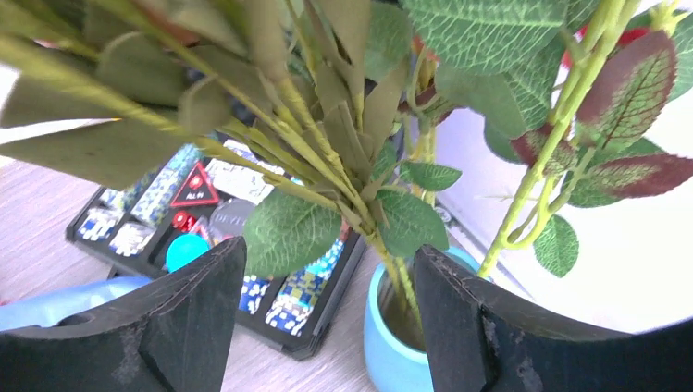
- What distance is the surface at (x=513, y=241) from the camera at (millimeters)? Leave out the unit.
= 181
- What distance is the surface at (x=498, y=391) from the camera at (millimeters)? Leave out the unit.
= 73
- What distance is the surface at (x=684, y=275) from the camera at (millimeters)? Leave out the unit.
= 304
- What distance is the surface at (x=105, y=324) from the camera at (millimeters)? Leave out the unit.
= 68
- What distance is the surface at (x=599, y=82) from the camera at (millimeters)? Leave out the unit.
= 115
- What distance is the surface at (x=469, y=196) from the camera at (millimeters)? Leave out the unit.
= 464
